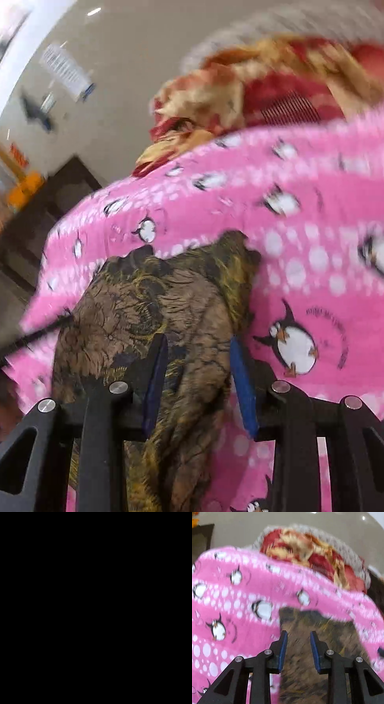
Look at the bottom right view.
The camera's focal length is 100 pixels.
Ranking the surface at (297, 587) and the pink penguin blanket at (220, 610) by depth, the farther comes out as the surface at (297, 587).
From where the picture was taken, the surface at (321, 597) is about 0.287 meters away.
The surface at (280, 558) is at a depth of 0.377 meters.
